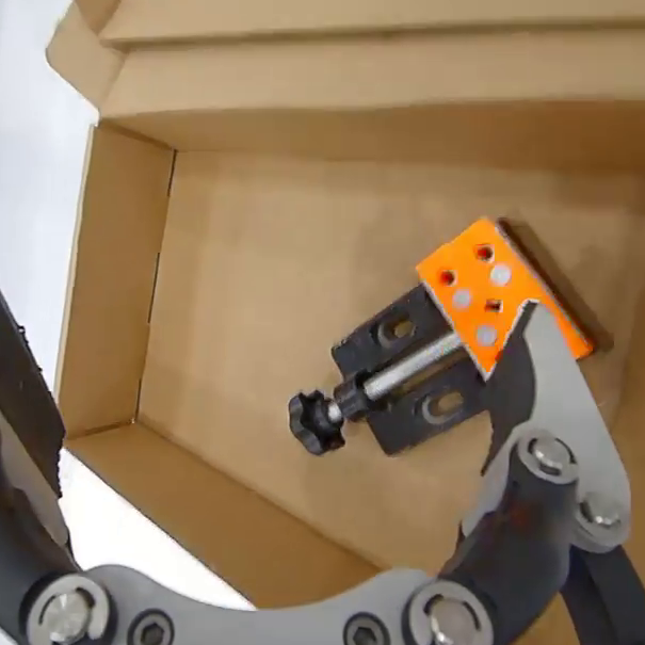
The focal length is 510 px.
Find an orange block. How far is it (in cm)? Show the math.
Position in the image: (479, 279)
Edge pixels: (462, 339), (542, 280)
Apparent size = sqrt((542 - 462)^2 + (339 - 280)^2) = 99 px
Real size ≈ 3.3 cm
Distance = focal length * real size / apparent size = 510 * 3.3 / 99 = 17.0 cm
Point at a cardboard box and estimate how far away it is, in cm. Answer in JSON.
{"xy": [270, 186], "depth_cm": 30.4}
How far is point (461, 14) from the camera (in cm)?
17.2
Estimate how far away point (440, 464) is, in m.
0.237
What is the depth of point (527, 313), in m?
0.111
